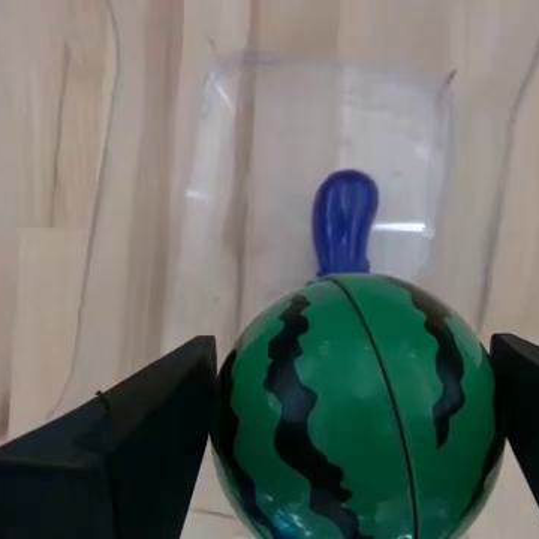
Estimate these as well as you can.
Can you tell me the distance from the gripper's fingers to the green striped melon @ column 349, row 403? Measure in inches.

1.2 inches.

